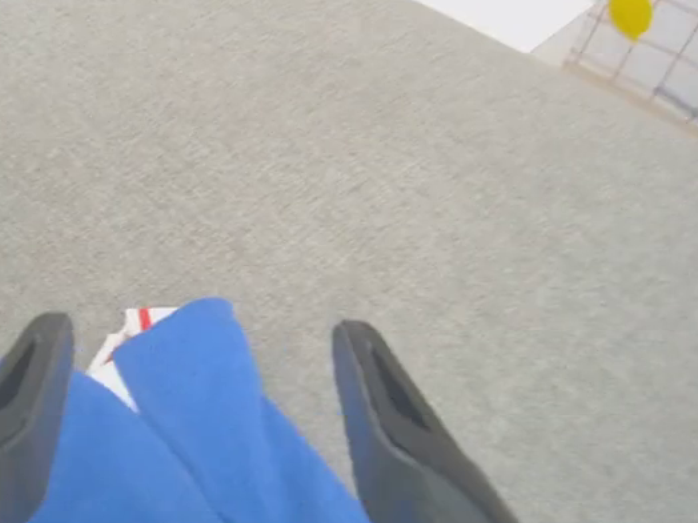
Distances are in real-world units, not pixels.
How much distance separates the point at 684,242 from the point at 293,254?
6.19 inches

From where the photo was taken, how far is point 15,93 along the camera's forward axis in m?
0.303

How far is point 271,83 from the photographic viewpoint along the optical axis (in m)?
0.330

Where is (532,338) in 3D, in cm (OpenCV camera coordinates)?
(6.3, 2.8, 25.7)

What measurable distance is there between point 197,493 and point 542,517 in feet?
0.347

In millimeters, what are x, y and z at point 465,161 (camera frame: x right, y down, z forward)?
(49, -44, 314)

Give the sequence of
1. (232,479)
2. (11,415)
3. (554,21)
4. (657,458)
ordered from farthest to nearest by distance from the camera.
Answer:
(554,21)
(657,458)
(232,479)
(11,415)

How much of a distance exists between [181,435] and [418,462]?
13.0cm

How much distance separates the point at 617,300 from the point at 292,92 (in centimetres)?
16.6

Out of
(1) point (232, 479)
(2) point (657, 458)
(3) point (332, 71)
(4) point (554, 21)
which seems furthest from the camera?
(4) point (554, 21)

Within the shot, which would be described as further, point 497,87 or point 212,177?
point 497,87

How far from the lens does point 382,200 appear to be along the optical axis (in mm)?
289

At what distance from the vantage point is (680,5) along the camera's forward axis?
29.61 inches

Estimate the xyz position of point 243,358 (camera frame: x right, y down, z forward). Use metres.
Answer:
(-0.034, 0.032, 0.213)

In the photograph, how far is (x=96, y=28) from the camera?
0.343 m

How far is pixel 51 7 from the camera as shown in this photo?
1.159ft

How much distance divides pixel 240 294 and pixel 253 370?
44 millimetres

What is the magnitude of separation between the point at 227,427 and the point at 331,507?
0.038 meters

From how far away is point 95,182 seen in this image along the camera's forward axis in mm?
273

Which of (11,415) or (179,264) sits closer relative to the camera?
(11,415)

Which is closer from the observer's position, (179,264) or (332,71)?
(179,264)

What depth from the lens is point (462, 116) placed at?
1.101 ft

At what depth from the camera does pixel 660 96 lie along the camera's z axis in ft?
2.677
